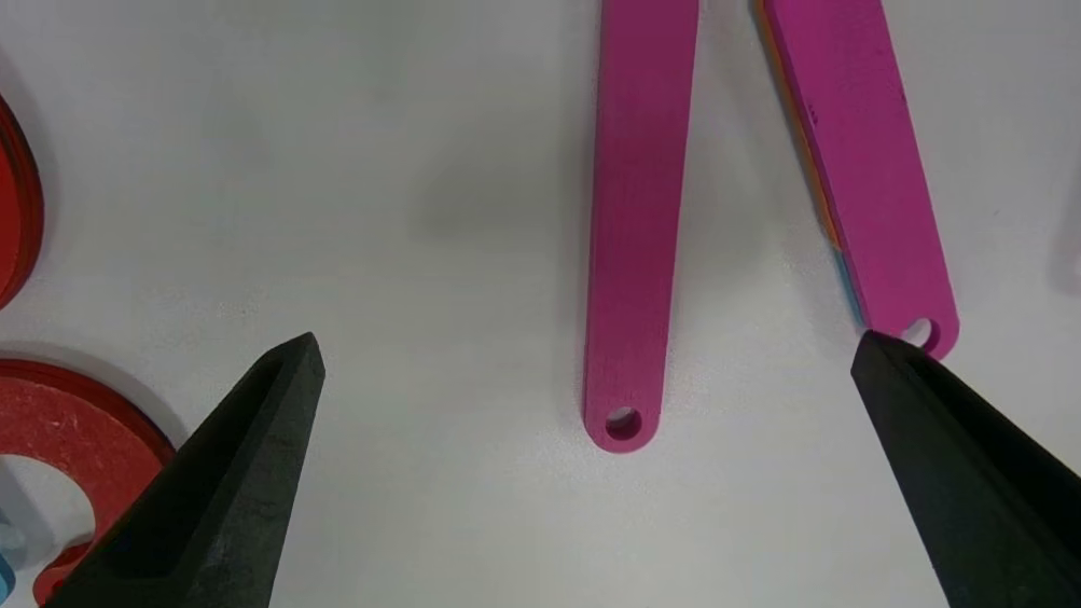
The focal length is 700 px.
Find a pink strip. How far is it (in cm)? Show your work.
Position in the image: (619, 273)
Endpoints: (593, 222), (677, 227)
Size in the image = sqrt((677 - 593)^2 + (227 - 222)^2) = 84 px
True size: about 1.8 cm
Depth = focal length * true size / size in the image = 700 * 1.8 / 84 = 15.0 cm
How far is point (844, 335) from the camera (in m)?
0.17
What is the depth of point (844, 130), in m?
0.14
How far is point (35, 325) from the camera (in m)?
0.15
